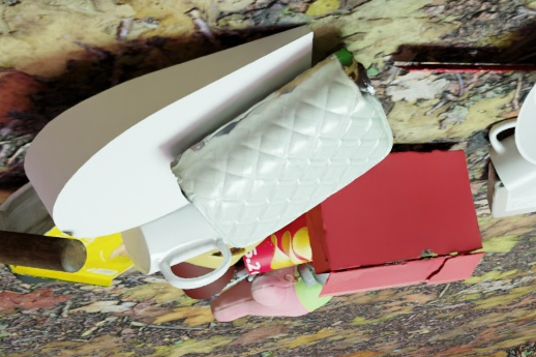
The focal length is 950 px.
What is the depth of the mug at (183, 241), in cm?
96.0
